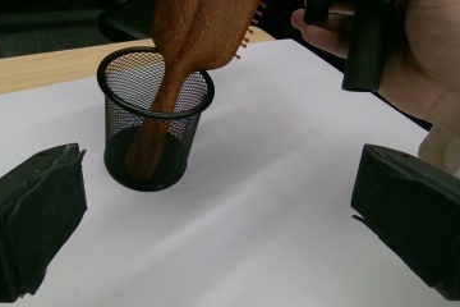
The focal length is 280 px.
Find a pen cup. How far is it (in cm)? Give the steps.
Position in the image: (132, 68)
Edge pixels: (105, 104), (192, 137)
Size in the image = √((192 - 105)² + (137 - 104)²) = 93 px
True size ≈ 7.2 cm
Depth = focal length × true size / size in the image = 280 × 7.2 / 93 = 21.7 cm
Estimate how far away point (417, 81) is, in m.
0.179
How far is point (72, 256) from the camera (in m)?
0.207
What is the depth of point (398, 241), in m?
0.074
